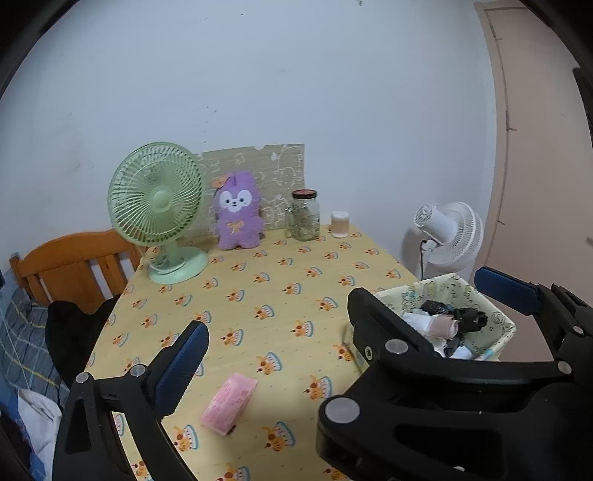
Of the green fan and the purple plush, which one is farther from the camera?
the purple plush
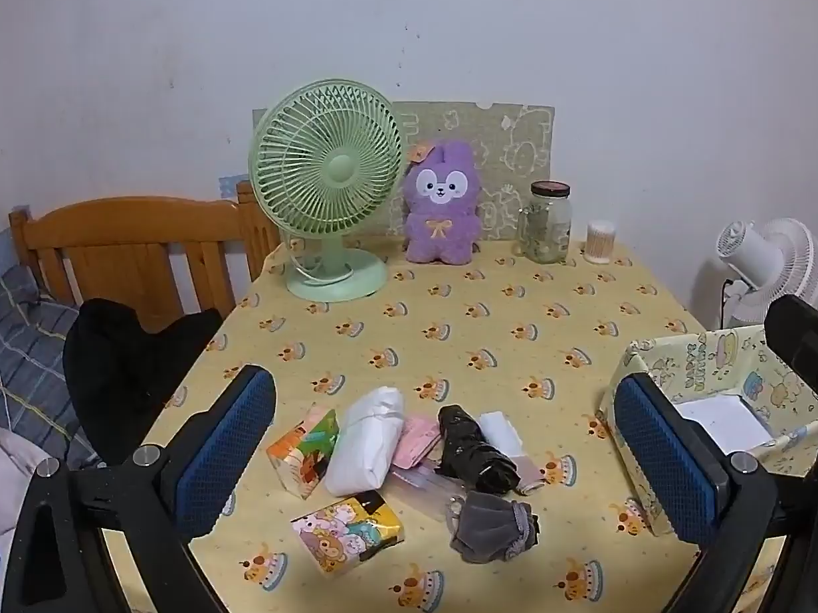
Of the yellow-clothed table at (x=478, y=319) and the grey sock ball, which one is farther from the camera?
the yellow-clothed table
